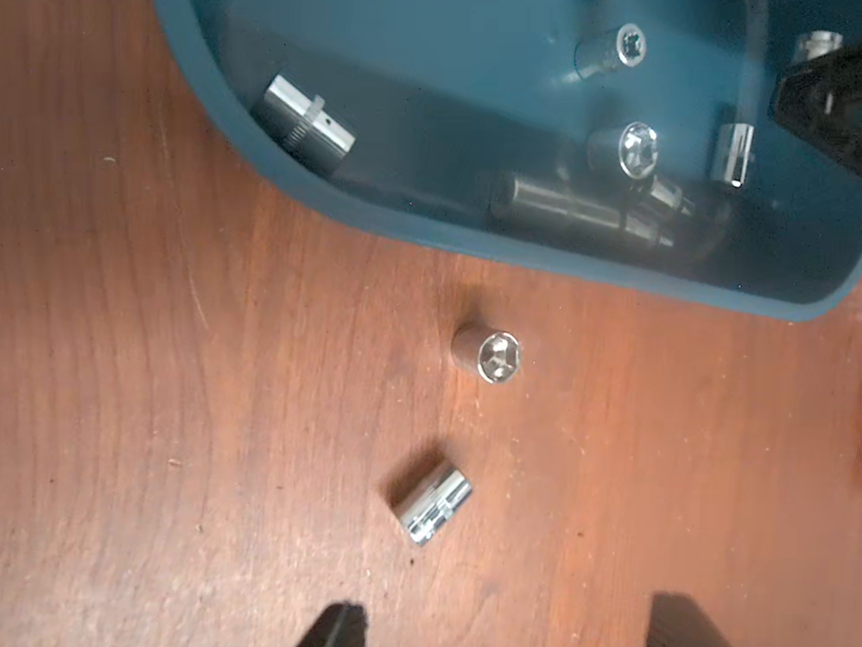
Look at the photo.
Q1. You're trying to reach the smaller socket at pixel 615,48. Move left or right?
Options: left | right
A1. right

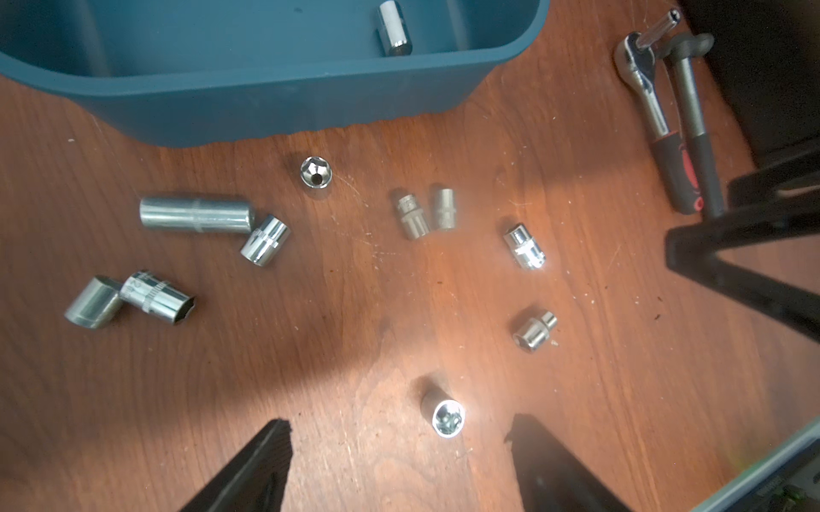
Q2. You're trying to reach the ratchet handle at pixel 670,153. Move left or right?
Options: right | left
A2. right

